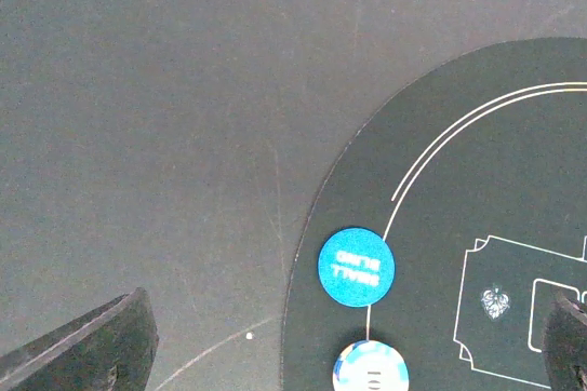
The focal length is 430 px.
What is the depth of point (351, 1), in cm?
33.9
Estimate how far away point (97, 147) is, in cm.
27.3
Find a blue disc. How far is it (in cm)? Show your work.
Location: (357, 259)
Edge pixels: (356, 228), (356, 307)
Size in the image = 307 - 228 = 79 px
Physical size ≈ 4.9 cm
Distance from the camera = focal length * physical size / size in the image = 430 * 4.9 / 79 = 26.7 cm
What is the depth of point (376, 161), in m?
0.295
